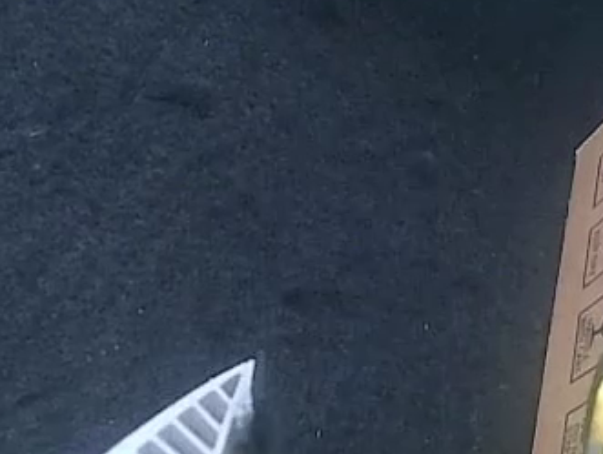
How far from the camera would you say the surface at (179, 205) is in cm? 22.4
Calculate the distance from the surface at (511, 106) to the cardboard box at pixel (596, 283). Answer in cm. 8.9
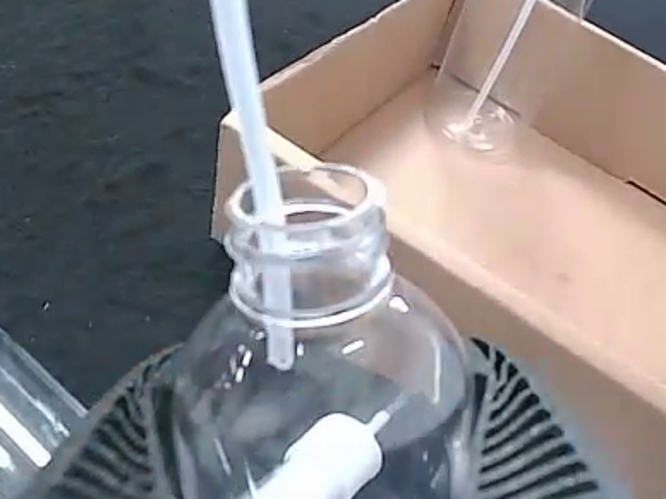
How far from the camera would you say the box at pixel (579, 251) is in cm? 28.9
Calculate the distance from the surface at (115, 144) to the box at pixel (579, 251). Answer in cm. 17.3
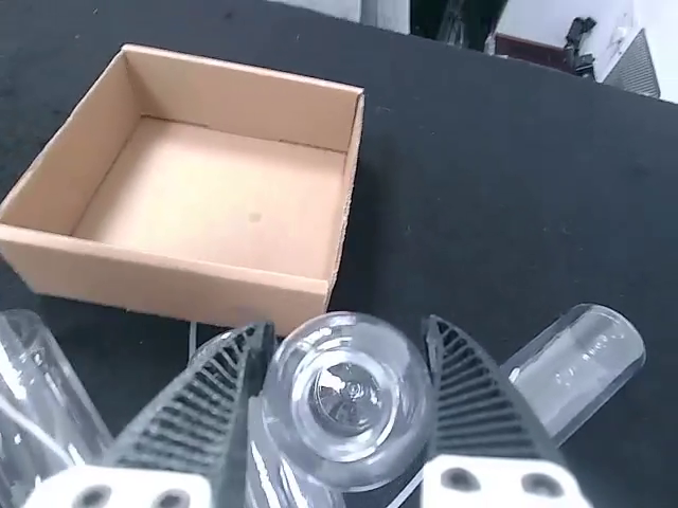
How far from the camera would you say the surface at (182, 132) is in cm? 33.2
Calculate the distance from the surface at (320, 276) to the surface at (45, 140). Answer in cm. 20.8
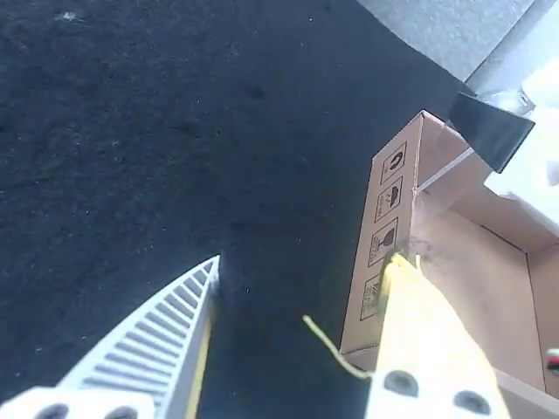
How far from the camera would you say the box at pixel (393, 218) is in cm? 22.0
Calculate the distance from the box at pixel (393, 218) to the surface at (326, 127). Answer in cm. 10.0
